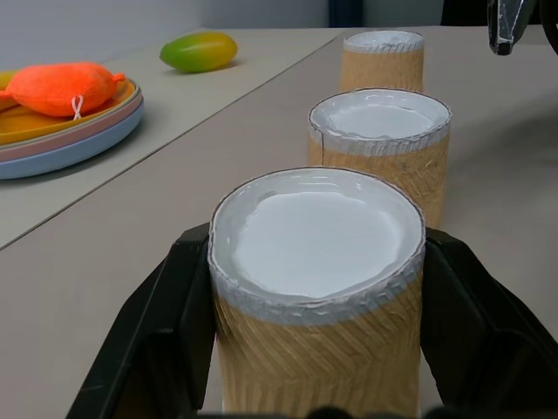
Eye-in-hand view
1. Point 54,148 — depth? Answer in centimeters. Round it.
about 27 cm
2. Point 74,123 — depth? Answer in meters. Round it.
about 0.27 m
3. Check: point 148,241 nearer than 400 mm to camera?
yep
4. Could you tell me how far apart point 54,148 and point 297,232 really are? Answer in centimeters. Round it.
about 26 cm
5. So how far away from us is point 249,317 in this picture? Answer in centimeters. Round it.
about 7 cm
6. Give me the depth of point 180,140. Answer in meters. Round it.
about 0.32 m
